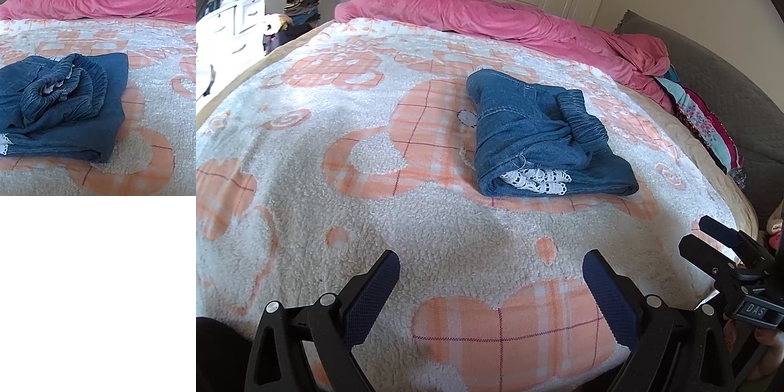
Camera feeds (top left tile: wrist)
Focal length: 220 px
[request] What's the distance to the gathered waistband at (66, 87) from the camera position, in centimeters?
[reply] The camera is 23.8 centimeters from the gathered waistband at (66, 87).
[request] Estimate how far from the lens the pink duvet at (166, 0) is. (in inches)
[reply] Looks like 29.7 inches.
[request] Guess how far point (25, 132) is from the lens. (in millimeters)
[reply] I'd estimate 207 millimeters.
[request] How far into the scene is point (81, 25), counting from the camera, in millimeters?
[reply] 700 millimeters from the camera.
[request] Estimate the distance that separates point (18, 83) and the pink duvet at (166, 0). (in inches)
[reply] Close to 27.8 inches.
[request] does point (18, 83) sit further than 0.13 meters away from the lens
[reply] Yes
